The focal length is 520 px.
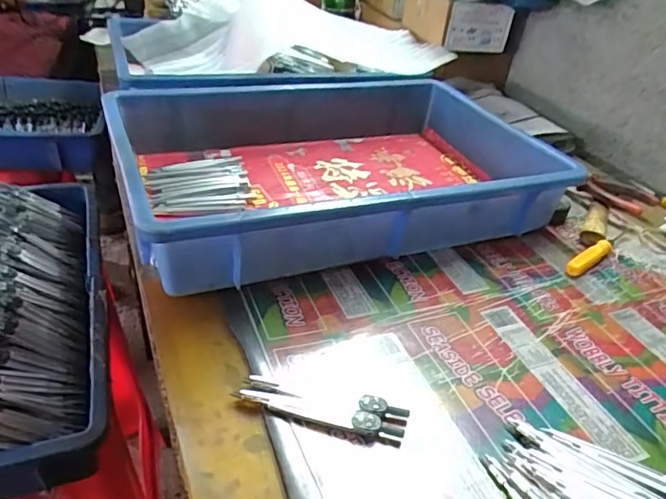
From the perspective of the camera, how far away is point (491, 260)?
510 millimetres

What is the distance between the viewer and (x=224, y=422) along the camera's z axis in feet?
1.093

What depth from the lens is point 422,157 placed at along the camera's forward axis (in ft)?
2.272

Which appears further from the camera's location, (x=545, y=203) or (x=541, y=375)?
(x=545, y=203)

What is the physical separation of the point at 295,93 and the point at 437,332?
1.193ft

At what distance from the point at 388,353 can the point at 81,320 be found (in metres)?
0.359

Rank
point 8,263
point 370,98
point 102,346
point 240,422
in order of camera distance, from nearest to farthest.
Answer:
point 240,422 → point 102,346 → point 8,263 → point 370,98

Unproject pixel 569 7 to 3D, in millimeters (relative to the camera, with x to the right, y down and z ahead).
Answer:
(322, -330, 708)

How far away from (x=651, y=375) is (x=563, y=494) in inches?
6.32

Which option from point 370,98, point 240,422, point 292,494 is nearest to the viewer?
point 292,494

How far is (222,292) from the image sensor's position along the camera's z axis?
1.407ft

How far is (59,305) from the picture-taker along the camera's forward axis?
0.565 metres

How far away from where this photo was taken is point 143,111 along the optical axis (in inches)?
24.40

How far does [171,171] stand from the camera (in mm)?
569

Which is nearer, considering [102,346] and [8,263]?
[102,346]

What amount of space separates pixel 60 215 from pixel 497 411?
0.618 metres

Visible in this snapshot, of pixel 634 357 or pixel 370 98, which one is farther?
pixel 370 98

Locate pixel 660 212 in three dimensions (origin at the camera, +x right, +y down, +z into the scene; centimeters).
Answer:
(38.4, -4.4, 60.8)

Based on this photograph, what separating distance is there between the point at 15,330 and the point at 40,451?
13.7cm

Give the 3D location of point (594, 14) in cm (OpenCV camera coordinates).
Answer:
(34.5, -31.0, 68.5)

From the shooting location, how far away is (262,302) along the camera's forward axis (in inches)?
16.91

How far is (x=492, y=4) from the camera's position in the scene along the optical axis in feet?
2.400

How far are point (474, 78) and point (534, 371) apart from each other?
1.783 feet
